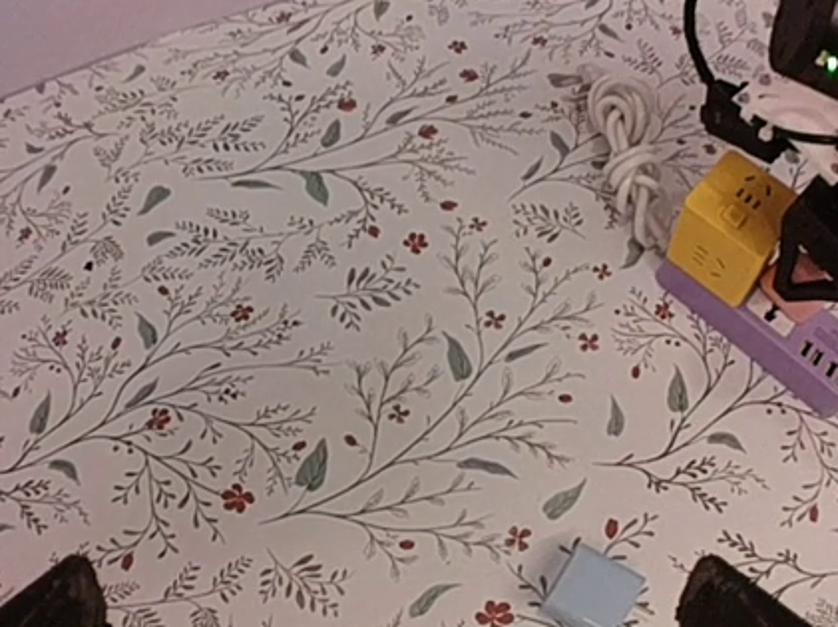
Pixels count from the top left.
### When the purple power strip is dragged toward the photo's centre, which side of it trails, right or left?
Right

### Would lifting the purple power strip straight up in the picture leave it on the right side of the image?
Yes

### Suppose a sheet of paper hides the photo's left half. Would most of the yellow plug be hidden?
No

